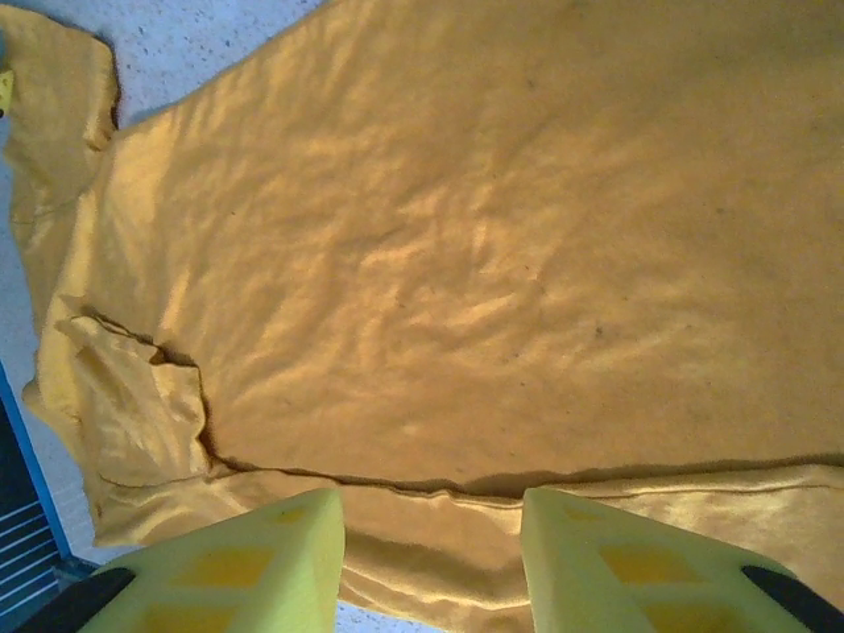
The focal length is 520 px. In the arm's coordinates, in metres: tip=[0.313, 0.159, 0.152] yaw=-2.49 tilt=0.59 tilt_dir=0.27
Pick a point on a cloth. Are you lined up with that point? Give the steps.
Cloth: pixel (452, 256)
Spot straight below the gripper: (613, 330)
Gap right in the picture ≈ -0.074 m
Gap up in the picture ≈ 0.026 m
Picture right, in the arm's axes = (cos(yaw), sin(yaw)) = (cos(-2.49), sin(-2.49)) = (-0.795, -0.606)
Picture up, in the arm's axes = (-sin(yaw), cos(yaw)) = (0.606, -0.795)
Move = gap right × picture right + gap up × picture up = -0.074 × (-0.795, -0.606) + 0.026 × (0.606, -0.795) = (0.075, 0.024) m
New position = tip + move = (0.313, 0.159) + (0.075, 0.024) = (0.388, 0.183) m
Distance to move = √(0.075² + 0.024²) = 0.079 m
Lined up (within 0.02 m)? 0.079 ≥ 0.02, so no
